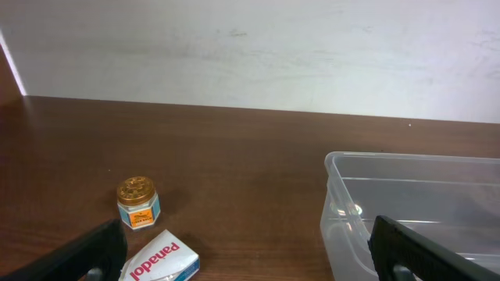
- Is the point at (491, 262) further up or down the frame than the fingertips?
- Down
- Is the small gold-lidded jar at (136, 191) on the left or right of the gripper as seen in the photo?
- Left
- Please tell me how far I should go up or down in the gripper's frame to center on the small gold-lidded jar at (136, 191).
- Down by 99 mm
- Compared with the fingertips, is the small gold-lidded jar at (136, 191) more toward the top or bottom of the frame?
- Top
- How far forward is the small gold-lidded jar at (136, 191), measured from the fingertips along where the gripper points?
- 152 mm
